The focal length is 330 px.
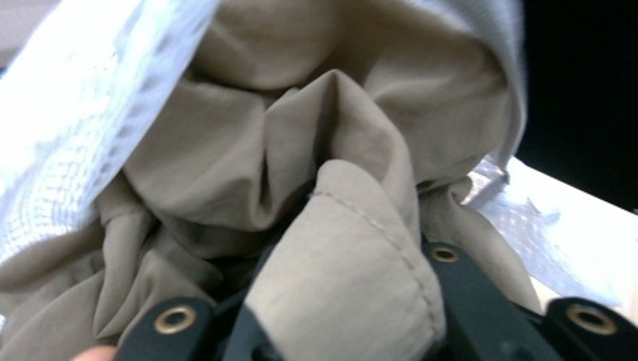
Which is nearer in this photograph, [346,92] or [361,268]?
[361,268]

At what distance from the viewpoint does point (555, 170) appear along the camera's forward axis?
0.36 m

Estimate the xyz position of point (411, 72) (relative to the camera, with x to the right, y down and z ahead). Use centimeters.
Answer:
(2.7, -3.0, 9.2)

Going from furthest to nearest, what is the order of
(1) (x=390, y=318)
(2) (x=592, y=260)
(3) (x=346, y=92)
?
(2) (x=592, y=260) → (3) (x=346, y=92) → (1) (x=390, y=318)

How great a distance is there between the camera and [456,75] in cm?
9.0

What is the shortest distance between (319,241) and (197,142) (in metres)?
0.05

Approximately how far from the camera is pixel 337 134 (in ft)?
0.29

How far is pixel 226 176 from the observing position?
0.09 m

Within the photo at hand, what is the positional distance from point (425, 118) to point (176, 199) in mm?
72

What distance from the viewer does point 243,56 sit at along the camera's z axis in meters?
0.09

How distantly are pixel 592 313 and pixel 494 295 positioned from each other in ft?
0.06

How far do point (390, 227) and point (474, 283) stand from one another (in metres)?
0.02

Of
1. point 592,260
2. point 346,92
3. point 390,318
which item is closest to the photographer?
point 390,318

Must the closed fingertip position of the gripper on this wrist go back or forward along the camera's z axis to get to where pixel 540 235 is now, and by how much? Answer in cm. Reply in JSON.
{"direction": "forward", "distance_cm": 17.5}

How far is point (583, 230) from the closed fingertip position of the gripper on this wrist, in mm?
296

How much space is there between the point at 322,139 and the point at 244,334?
0.05m

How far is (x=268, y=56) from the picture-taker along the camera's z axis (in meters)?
0.09

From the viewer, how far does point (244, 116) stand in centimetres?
8.9

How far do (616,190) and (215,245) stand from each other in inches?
16.10

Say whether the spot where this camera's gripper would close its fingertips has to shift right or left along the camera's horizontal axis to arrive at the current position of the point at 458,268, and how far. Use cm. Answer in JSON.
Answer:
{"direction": "right", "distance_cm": 1.9}

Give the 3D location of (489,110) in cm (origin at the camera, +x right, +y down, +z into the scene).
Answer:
(5.0, -2.0, 9.4)

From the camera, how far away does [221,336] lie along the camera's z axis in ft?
0.21

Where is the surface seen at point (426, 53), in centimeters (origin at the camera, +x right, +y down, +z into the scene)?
(3.1, -3.5, 9.1)

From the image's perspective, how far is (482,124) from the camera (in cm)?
9.5

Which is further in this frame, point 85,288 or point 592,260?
point 592,260

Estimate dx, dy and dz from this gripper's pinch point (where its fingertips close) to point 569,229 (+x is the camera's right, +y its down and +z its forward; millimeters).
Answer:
(219, 38, 182)

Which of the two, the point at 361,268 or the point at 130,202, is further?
the point at 130,202
